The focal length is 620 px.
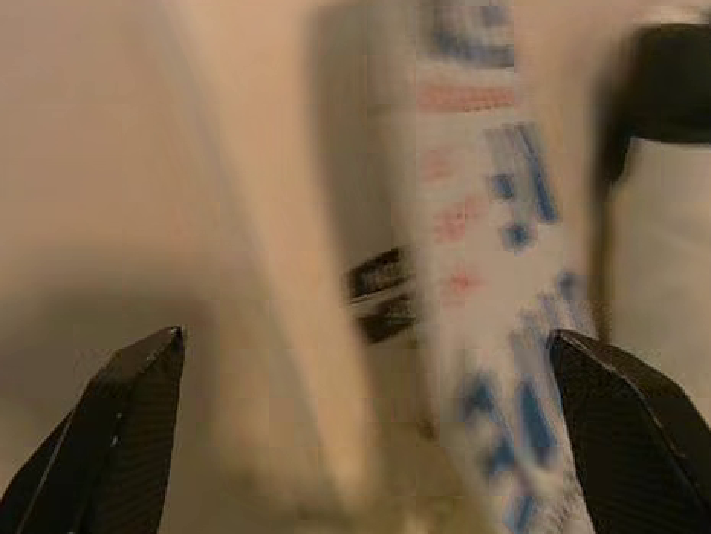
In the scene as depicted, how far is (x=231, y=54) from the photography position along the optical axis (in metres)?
0.134

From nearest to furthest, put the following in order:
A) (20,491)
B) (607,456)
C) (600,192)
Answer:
(20,491), (607,456), (600,192)

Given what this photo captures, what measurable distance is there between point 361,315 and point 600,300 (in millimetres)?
127

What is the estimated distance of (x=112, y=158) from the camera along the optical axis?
0.121 meters

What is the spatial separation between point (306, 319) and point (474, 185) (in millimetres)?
60

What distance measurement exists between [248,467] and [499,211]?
96 mm

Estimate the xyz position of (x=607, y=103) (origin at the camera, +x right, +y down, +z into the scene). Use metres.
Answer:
(0.099, -0.064, 0.252)

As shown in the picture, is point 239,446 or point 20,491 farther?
point 239,446

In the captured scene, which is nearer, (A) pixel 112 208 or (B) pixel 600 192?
(A) pixel 112 208

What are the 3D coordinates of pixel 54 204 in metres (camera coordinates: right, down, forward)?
(-0.056, -0.012, 0.114)

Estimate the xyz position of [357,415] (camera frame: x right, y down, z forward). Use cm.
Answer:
(0.0, 3.3, 14.0)

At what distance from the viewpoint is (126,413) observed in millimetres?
77

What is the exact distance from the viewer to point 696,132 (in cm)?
21.2

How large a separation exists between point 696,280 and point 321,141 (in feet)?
0.437

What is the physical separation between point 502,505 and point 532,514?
17 mm

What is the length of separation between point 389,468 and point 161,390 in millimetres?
73

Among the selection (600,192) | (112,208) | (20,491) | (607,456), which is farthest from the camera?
(600,192)

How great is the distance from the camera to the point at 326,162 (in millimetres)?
144

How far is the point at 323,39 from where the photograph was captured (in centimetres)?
15.0

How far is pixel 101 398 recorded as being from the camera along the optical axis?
0.079 meters

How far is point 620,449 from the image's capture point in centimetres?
8.7

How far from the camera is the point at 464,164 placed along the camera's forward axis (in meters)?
0.161
